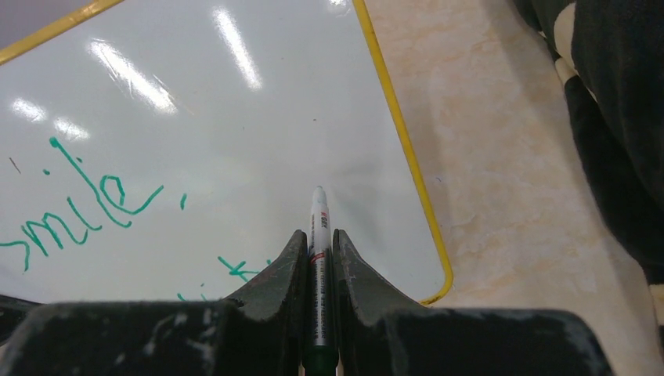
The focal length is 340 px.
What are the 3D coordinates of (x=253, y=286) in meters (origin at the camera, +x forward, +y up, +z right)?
(0.089, -0.025, -0.021)

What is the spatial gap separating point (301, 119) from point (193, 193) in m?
0.093

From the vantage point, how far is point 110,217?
241mm

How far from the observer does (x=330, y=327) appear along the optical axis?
0.094 m

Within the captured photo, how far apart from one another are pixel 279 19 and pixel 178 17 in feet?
0.189

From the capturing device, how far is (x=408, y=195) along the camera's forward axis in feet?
0.799

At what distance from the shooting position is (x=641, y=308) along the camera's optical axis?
0.854 ft

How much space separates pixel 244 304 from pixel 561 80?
400 millimetres

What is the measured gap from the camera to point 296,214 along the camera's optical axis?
0.246 m

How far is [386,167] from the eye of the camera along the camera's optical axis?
0.234m

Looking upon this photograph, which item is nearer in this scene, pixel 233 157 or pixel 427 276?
pixel 233 157

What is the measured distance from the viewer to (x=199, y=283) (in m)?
0.269

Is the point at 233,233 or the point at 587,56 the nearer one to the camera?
the point at 233,233

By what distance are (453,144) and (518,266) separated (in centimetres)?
13.6

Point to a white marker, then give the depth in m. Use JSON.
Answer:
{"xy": [319, 227], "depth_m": 0.153}

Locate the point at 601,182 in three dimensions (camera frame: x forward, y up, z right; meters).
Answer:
(0.291, 0.006, 0.234)

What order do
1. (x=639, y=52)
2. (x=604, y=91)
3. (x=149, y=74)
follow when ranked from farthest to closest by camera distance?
(x=604, y=91) → (x=639, y=52) → (x=149, y=74)

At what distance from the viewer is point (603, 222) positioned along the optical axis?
0.947 feet
